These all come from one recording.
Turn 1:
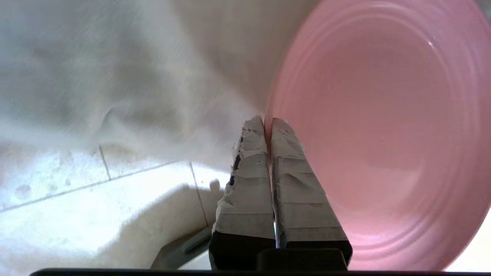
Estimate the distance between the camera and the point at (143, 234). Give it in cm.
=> 60.5
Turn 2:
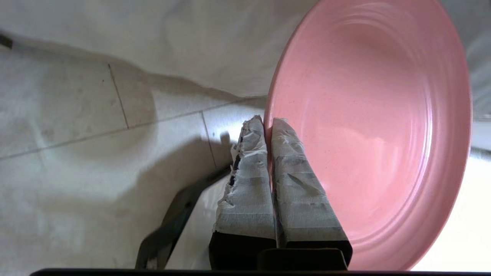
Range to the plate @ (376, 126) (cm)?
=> 19.4
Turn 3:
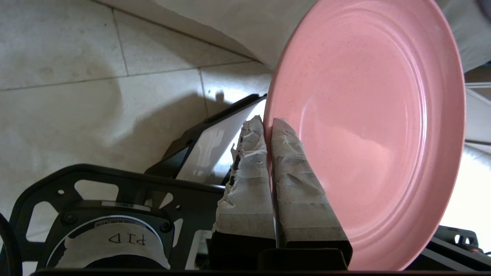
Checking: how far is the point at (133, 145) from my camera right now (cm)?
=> 65.1
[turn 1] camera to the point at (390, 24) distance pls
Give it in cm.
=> 17.9
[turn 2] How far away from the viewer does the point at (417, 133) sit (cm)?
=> 20.8
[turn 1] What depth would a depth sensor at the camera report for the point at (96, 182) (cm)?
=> 56.1
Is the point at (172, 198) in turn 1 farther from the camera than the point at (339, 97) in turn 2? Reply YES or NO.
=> YES
